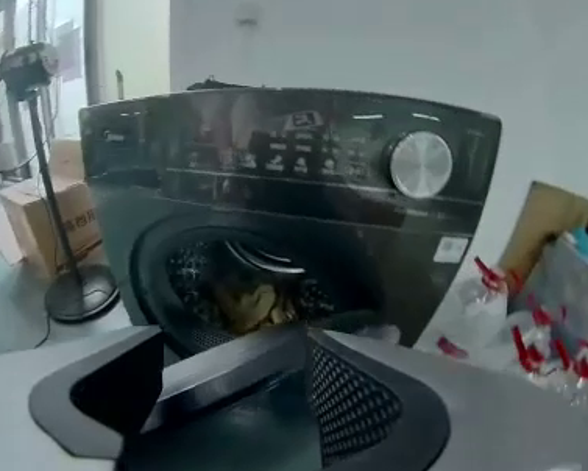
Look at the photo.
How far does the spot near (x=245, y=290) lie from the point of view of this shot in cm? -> about 71.0 centimeters
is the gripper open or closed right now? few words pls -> looks open
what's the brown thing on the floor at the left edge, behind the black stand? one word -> box
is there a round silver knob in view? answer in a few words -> yes, there is
